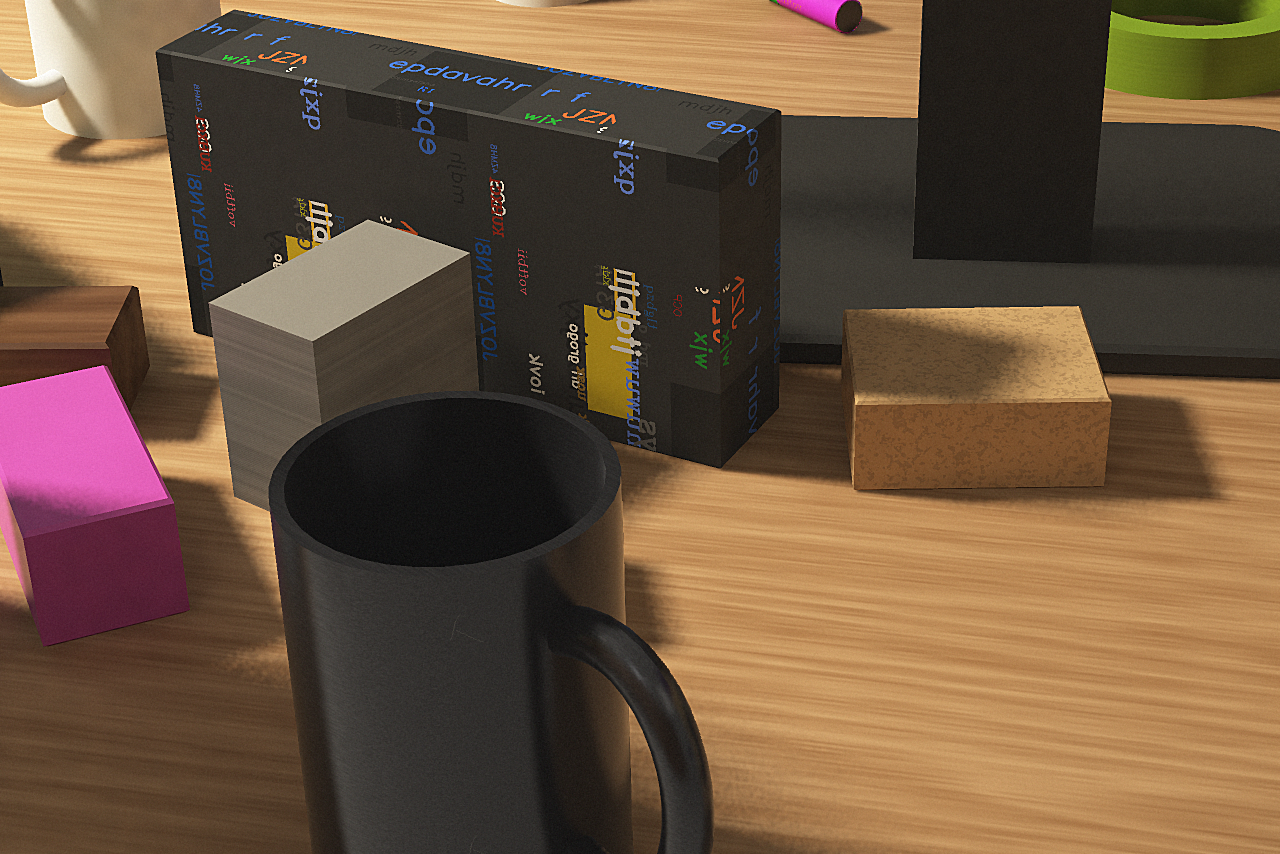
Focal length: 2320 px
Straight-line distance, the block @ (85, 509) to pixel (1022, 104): thirty-one centimetres.
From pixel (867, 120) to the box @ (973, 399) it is twenty-three centimetres.
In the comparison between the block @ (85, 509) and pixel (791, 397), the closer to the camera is the block @ (85, 509).
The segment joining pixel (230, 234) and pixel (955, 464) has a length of twenty-three centimetres.
